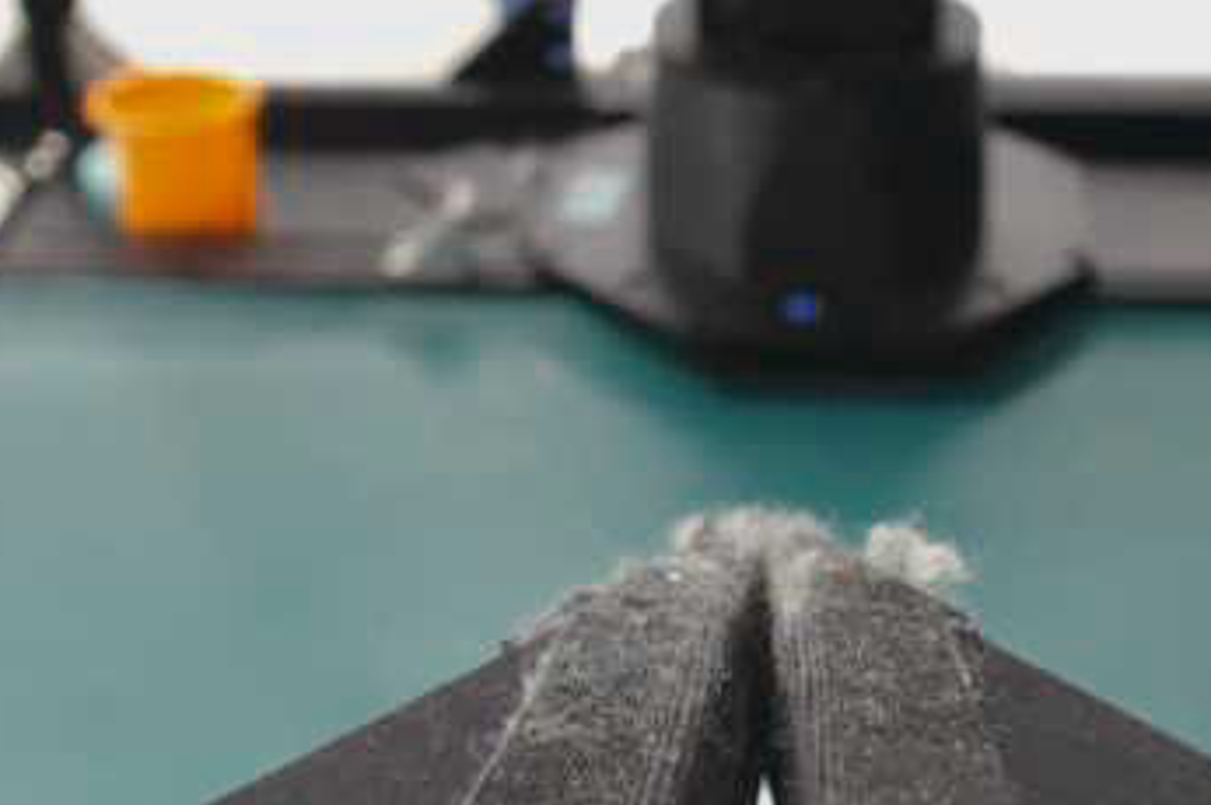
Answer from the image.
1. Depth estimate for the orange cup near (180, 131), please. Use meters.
0.841 meters from the camera.
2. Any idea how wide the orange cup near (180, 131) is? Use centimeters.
About 5.3 centimeters across.
